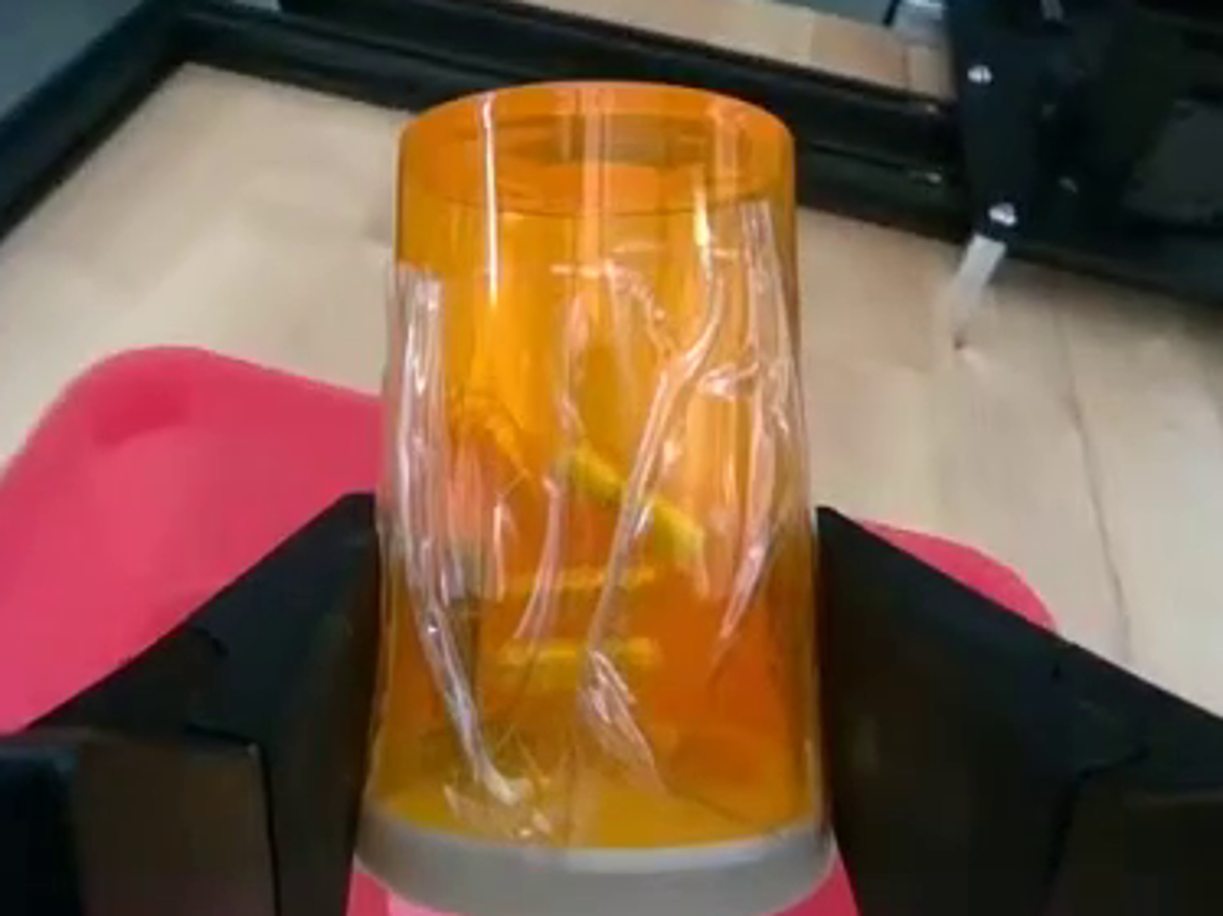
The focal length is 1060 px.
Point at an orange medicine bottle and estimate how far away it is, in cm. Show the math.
Location: (593, 459)
Endpoints: (384, 513), (809, 513)
Span in pixels = 809 − 384 = 425 px
Real span ≈ 3.7 cm
Depth = focal length × real span ÷ span in pixels = 1060 × 3.7 ÷ 425 = 9.2 cm
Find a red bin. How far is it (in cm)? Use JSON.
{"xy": [135, 482], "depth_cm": 21.1}
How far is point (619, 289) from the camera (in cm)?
9.1
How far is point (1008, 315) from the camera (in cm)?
35.3
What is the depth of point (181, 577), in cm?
22.3
